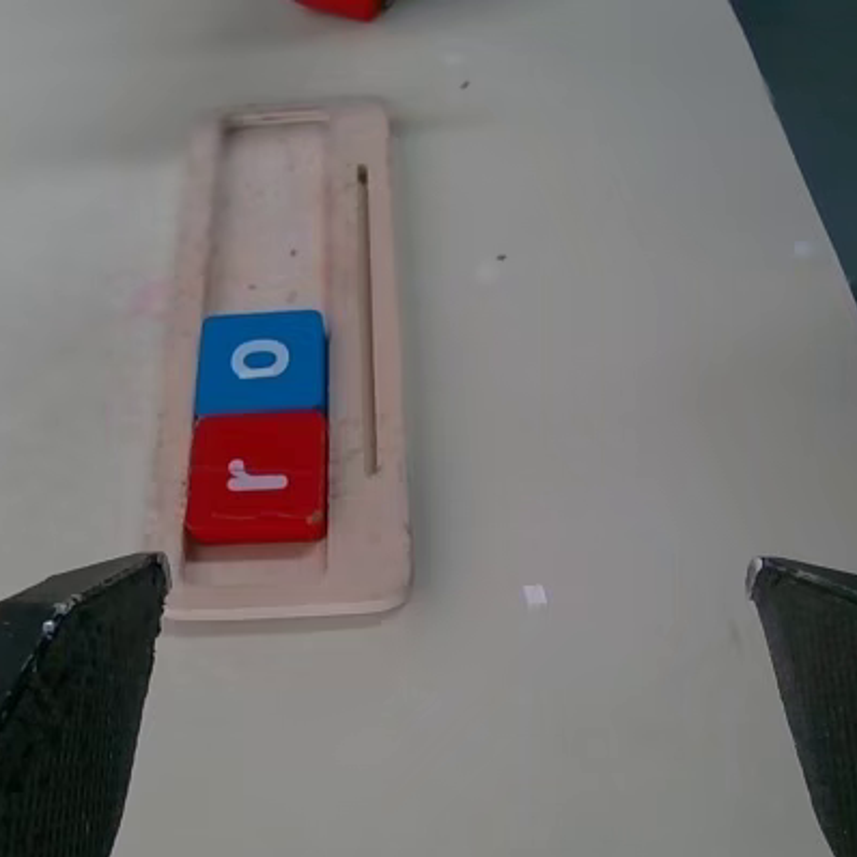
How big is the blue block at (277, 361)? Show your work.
Physical span ≈ 3.0 cm
Edges: (199, 365), (325, 359)
Span in pixels = √((325 - 199)² + (365 - 359)²) = 126 px
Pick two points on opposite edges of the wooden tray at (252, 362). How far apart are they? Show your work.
Physical span ≈ 5.7 cm
Edges: (164, 367), (399, 355)
Span in pixels = √((399 - 164)² + (367 - 355)²) = 235 px
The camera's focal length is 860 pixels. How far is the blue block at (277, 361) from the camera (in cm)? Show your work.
Distance from the camera = focal length × physical span / span in pixels = 860 × 3.0 / 126 = 20.5 cm
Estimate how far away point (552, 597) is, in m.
0.178
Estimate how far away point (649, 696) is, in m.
0.167
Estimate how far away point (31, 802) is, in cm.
6.7
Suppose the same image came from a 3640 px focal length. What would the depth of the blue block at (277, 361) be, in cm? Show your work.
Distance from the camera = focal length × physical span / span in pixels = 3640 × 3.0 / 126 = 86.7 cm
